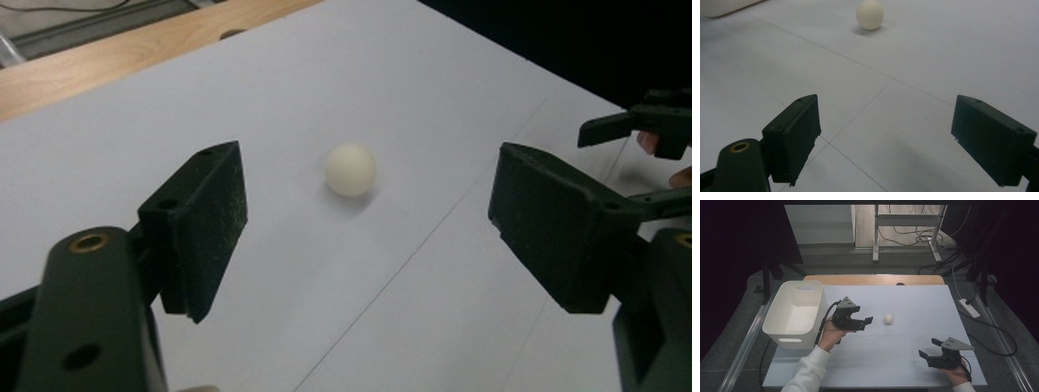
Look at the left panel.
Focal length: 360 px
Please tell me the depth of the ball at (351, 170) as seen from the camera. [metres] 0.256 m.
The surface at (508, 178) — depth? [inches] 4.0 in.
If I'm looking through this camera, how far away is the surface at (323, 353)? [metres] 0.209 m.
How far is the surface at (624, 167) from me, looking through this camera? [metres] 0.362 m.
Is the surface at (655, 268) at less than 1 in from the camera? No.
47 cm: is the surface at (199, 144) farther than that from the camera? No.
